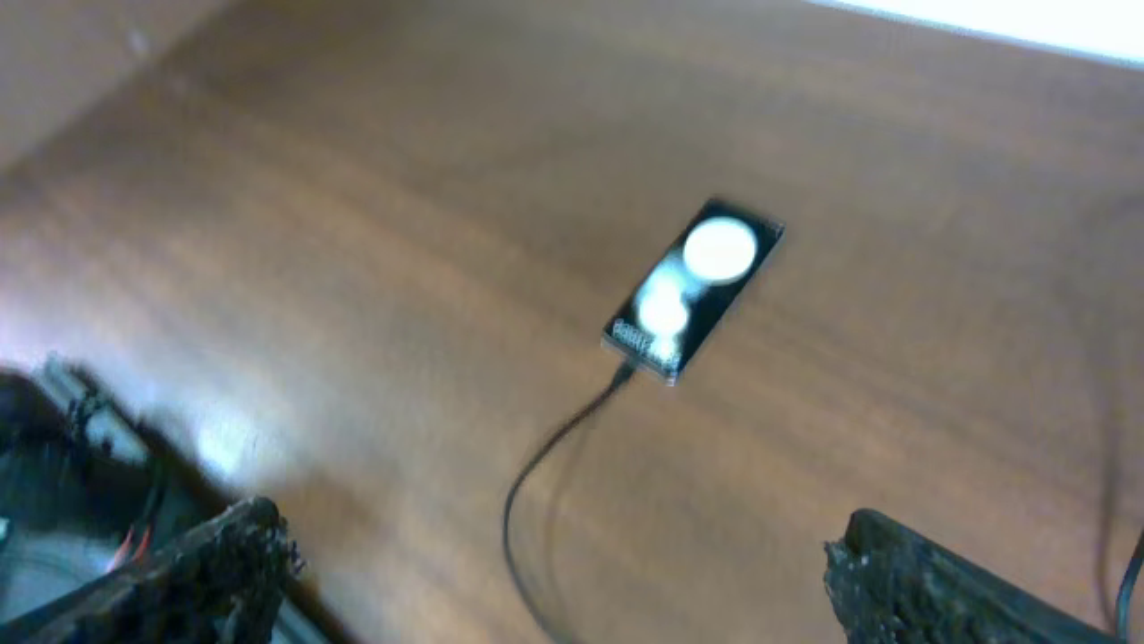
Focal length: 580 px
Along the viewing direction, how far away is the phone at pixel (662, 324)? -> That's 45.1 centimetres.
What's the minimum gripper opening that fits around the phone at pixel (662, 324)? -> That'd be about 6.7 centimetres.
